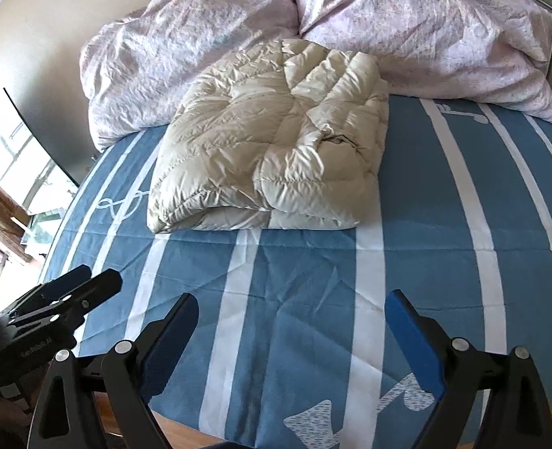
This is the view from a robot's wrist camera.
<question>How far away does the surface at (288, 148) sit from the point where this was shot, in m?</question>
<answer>0.214 metres.</answer>
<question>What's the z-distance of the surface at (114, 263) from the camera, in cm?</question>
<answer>32.7 centimetres.</answer>
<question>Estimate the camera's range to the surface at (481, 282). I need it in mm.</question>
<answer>172 millimetres.</answer>
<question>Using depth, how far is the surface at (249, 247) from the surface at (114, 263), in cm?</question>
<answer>23.6 centimetres.</answer>
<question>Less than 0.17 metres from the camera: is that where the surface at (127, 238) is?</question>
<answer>No.</answer>
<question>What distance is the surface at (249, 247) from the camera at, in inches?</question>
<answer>10.7 inches.</answer>
